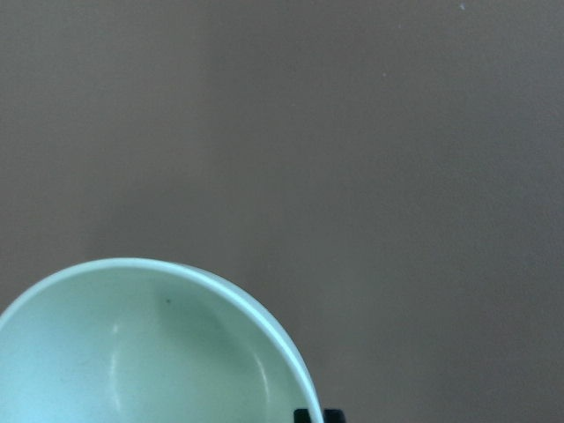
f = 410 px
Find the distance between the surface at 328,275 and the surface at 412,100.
Approx. 9 centimetres.

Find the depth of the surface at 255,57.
Approx. 21 centimetres.

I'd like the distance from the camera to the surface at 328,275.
Approx. 20 centimetres.

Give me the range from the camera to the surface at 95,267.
Approx. 18 centimetres.

